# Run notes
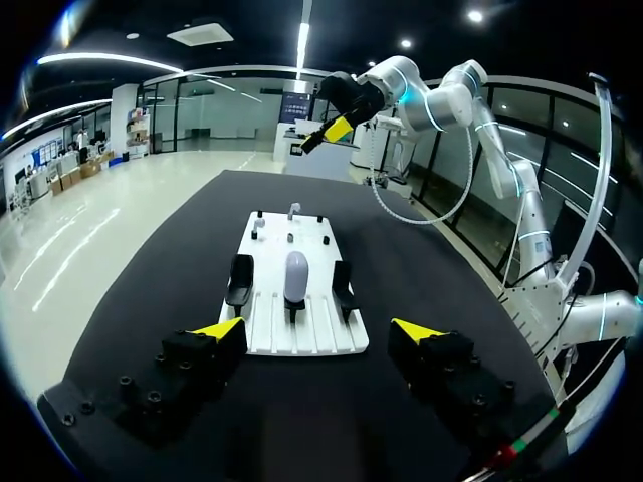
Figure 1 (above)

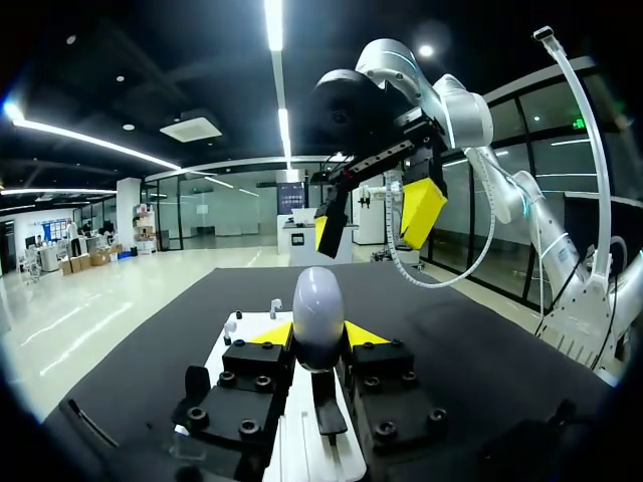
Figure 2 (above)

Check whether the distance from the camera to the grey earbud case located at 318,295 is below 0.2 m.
Yes.

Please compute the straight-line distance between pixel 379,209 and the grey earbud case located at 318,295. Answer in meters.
4.445 m.

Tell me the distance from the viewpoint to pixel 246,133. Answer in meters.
3.348 m.

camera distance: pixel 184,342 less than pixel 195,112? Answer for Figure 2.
Yes.

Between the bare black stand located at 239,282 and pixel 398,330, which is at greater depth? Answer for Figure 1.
The bare black stand located at 239,282.

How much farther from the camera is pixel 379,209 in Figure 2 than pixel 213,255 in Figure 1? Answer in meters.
4.033 m.

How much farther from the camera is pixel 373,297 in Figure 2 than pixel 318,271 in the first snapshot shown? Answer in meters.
0.144 m.

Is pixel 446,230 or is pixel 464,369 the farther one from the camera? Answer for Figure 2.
Pixel 446,230.

